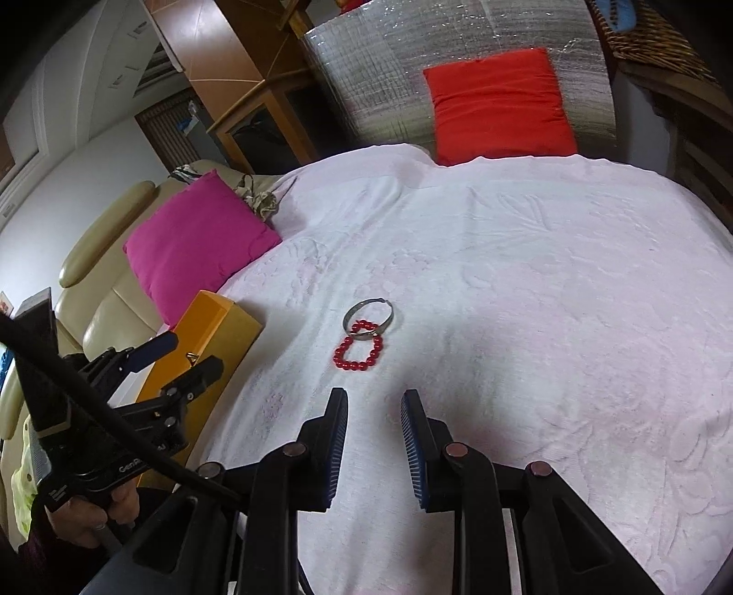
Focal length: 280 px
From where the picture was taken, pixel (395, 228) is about 44.6 cm away.
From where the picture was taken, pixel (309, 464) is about 7.3 cm away.
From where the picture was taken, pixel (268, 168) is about 101.5 cm away.
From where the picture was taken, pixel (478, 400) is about 21.4 cm away.
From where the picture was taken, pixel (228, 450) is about 29.2 cm away.
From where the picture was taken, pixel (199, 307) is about 48.6 cm away.
